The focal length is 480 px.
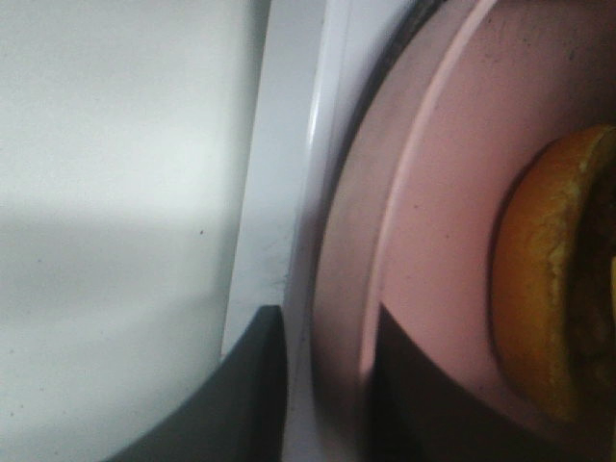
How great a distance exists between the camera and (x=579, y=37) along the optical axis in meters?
0.17

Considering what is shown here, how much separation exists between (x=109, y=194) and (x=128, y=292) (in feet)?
0.10

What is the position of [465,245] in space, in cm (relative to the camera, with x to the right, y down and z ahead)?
(5.3, 1.1, 16.5)

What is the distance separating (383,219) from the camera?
0.10 m

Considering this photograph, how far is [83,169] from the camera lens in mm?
135

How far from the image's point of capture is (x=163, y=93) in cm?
14.6

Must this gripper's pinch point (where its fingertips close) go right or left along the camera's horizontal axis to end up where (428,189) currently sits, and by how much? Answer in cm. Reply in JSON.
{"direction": "right", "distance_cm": 3.8}

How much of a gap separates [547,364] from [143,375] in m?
0.13

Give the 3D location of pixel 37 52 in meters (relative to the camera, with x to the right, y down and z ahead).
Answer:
(-0.070, -0.041, 0.125)

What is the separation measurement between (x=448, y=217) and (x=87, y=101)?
11.5 cm

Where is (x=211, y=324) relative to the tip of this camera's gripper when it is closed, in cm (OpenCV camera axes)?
(-3.3, 0.7, 4.5)

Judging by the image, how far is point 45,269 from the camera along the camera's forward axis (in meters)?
0.13

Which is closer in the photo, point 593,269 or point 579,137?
point 593,269

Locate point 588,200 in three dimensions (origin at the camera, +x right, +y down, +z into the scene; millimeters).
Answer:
(88, -4, 152)

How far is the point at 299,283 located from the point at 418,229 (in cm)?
4.7

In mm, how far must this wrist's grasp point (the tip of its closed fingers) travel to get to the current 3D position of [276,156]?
48

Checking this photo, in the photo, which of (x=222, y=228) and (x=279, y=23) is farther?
(x=222, y=228)

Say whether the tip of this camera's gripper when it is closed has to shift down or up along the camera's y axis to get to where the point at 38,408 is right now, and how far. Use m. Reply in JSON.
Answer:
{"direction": "down", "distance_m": 0.023}

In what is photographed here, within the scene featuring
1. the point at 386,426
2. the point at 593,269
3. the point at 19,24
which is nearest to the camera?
the point at 386,426

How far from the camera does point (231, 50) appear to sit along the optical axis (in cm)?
15.7

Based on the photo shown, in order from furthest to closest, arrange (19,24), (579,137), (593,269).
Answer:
(579,137), (593,269), (19,24)

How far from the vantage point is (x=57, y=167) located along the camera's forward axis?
131 mm

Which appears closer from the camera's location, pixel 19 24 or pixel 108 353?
pixel 19 24

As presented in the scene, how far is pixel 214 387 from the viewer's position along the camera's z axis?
0.08 metres

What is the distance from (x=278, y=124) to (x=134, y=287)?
67 millimetres

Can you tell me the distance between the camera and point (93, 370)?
0.469 feet
